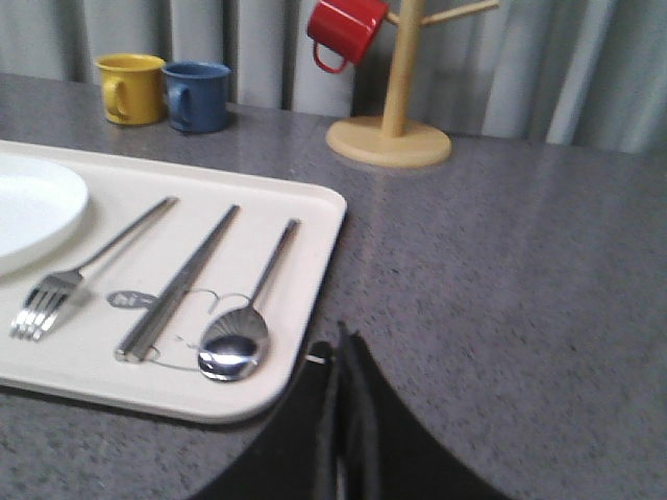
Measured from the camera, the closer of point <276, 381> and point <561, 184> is point <276, 381>.
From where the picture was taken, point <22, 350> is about 27.9 cm away.
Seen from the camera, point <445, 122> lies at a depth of 68.9 cm.
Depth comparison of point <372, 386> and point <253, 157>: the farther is point <253, 157>.
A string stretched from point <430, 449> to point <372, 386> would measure 2.0 cm.
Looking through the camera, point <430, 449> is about 7.2 cm away.
